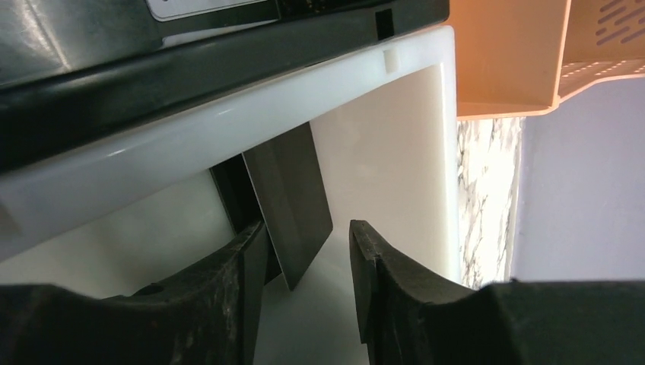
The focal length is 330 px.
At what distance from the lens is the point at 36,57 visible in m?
0.099

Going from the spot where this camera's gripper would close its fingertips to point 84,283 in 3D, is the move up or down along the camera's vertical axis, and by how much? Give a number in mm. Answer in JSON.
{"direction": "down", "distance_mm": 17}

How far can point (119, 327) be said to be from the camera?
4.5 cm

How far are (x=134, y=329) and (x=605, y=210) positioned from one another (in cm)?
50.0

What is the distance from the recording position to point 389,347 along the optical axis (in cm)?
7.3

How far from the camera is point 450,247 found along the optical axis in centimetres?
14.2

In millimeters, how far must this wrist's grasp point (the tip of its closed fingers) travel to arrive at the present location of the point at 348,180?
32

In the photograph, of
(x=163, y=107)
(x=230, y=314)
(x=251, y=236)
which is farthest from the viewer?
(x=251, y=236)

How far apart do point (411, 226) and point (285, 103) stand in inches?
3.86

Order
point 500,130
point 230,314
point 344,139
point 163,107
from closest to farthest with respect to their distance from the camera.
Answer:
point 163,107, point 230,314, point 344,139, point 500,130

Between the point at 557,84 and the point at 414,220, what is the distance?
10.4 cm

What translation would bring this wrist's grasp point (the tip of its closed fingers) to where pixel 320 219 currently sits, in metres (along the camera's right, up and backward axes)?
(0.004, -0.001, -0.038)

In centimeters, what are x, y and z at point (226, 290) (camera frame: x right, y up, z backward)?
(-2.5, -2.7, -8.3)

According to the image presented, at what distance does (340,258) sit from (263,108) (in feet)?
0.449

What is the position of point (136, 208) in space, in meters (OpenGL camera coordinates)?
(-0.072, -0.009, -0.125)

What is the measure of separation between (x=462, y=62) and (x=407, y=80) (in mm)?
102

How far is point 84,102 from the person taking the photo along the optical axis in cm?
4.7

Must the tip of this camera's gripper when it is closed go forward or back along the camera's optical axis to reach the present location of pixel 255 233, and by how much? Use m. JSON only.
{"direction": "back", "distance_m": 0.027}

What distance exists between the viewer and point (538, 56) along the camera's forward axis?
16.5cm

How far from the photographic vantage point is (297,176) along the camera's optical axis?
0.166 metres

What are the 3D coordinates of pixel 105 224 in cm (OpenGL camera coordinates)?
(-8.0, -1.5, -11.9)

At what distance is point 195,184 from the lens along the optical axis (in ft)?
0.456

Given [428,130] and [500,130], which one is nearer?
[428,130]

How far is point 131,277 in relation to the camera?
130 mm

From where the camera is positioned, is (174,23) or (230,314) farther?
(174,23)

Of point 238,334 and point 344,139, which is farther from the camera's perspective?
point 344,139
